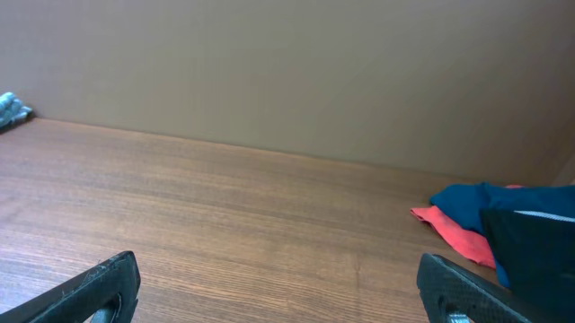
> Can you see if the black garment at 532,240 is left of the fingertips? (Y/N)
N
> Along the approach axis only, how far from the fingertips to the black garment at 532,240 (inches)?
roughly 8.5 inches
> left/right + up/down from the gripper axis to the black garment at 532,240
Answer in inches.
right 12.1 inches and down 6.6 inches
